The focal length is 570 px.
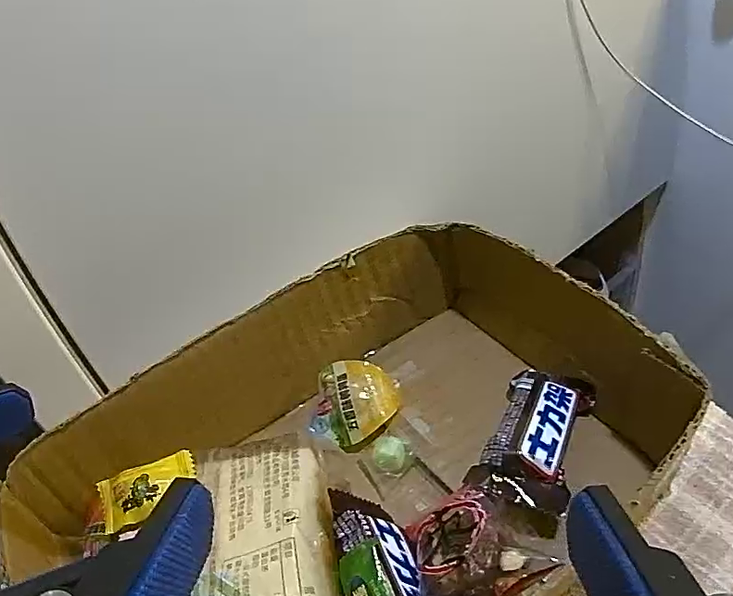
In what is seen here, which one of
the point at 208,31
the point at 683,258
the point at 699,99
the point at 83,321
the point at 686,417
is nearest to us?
the point at 686,417

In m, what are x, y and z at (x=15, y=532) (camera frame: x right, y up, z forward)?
(-0.146, -0.093, 0.188)

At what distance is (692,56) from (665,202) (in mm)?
193

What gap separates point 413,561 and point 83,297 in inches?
7.77

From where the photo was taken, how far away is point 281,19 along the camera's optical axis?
10.14 inches

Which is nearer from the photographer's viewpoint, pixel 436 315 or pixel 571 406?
pixel 571 406

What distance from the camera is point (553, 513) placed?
193 mm

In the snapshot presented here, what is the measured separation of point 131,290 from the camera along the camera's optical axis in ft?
0.902

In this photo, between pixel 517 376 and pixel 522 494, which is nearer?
pixel 522 494

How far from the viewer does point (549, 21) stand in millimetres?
368

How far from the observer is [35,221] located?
0.749 ft

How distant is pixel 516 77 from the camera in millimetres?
374

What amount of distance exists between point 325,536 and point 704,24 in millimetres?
579

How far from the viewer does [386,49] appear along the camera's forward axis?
0.993 feet

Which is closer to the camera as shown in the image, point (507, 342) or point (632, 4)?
point (507, 342)

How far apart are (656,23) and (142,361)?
515 millimetres

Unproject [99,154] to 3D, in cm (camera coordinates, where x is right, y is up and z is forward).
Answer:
(-12.1, 6.7, 23.5)

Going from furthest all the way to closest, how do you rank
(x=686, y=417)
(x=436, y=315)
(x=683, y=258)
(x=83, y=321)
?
(x=683, y=258) > (x=436, y=315) > (x=83, y=321) > (x=686, y=417)

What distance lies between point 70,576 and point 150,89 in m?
0.218

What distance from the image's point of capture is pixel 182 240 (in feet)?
0.926

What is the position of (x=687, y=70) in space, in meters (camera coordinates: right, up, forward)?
(0.340, 0.251, 0.510)

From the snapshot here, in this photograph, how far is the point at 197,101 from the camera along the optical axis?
253 millimetres

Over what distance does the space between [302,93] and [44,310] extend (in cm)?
17.1
